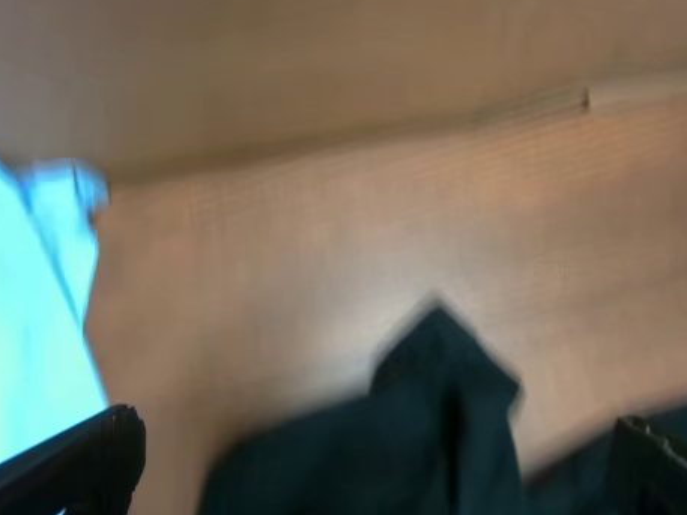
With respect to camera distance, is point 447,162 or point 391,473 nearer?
point 391,473

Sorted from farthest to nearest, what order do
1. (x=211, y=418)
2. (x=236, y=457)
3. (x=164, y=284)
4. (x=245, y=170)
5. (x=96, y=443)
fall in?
1. (x=245, y=170)
2. (x=164, y=284)
3. (x=211, y=418)
4. (x=236, y=457)
5. (x=96, y=443)

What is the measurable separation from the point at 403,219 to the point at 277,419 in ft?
0.579

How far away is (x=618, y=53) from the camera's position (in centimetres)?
39.4

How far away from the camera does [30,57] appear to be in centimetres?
26.1

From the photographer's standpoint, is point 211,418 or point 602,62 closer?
point 211,418

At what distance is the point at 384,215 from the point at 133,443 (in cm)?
31.0

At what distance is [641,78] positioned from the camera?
0.440 meters

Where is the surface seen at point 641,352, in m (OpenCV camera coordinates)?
(0.231, 0.074, 0.360)

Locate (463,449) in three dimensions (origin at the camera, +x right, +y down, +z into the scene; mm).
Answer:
(77, 123, 306)

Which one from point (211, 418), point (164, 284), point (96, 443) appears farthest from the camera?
point (164, 284)

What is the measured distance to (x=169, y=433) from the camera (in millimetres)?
335

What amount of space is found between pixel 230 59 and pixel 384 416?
0.802 feet

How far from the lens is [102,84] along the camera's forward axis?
29.0 cm

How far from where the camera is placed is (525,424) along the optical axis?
343 millimetres

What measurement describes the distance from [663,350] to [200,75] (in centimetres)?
38.7

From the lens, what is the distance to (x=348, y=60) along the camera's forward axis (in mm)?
318

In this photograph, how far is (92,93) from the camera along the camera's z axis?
297 millimetres

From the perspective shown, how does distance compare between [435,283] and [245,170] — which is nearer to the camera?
[435,283]

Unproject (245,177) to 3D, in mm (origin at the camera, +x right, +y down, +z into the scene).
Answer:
(-76, -63, 394)

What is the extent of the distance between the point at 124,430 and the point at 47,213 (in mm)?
312

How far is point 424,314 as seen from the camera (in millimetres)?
365

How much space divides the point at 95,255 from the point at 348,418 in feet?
0.716
